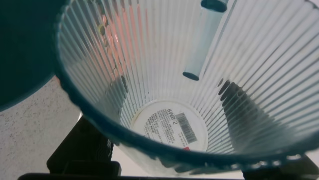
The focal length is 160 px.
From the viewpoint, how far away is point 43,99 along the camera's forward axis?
278mm

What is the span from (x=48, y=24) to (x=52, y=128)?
1.006ft

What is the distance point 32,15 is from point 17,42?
25 mm

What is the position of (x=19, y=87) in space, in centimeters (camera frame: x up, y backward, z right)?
(0.3, -11.7, -10.2)

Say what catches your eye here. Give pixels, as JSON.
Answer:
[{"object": "cup", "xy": [169, 75]}]

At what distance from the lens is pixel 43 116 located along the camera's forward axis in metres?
0.305

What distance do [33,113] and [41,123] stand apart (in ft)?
0.167

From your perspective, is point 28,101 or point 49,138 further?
point 49,138

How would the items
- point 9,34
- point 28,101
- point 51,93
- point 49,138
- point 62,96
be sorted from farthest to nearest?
point 49,138 > point 62,96 > point 51,93 > point 28,101 > point 9,34

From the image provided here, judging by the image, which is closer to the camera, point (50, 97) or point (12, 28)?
point (12, 28)

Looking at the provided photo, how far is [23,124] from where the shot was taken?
263 mm

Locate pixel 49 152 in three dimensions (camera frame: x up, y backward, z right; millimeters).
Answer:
(-156, -415, -283)

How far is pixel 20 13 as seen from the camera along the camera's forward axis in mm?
127

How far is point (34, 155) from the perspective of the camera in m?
0.350

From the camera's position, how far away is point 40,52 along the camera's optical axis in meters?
0.130

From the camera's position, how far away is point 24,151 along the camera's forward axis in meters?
0.306

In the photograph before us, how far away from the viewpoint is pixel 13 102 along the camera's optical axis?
0.112 m

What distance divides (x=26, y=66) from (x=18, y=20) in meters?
0.038
